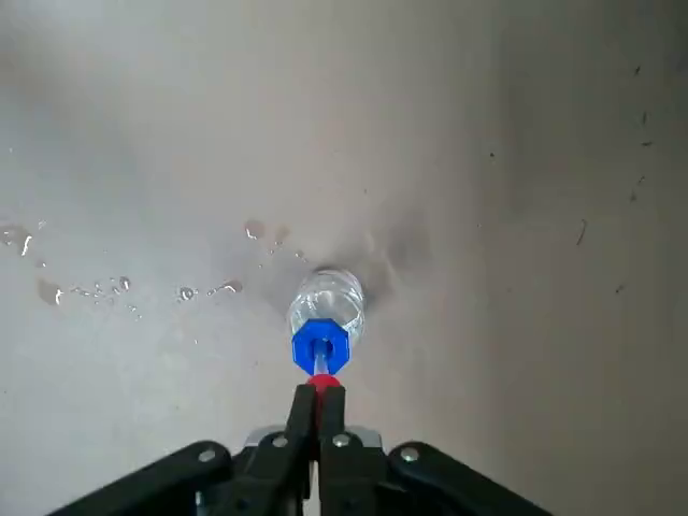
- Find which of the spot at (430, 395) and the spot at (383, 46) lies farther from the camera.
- The spot at (430, 395)
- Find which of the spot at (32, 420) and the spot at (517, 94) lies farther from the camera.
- The spot at (32, 420)
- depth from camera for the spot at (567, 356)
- Approx. 35.7 centimeters
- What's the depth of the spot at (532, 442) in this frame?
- Approx. 37.5 centimeters
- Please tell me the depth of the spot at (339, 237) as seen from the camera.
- Approx. 34.5 centimeters
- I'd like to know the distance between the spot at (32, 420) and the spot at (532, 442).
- Approx. 46.6 centimeters
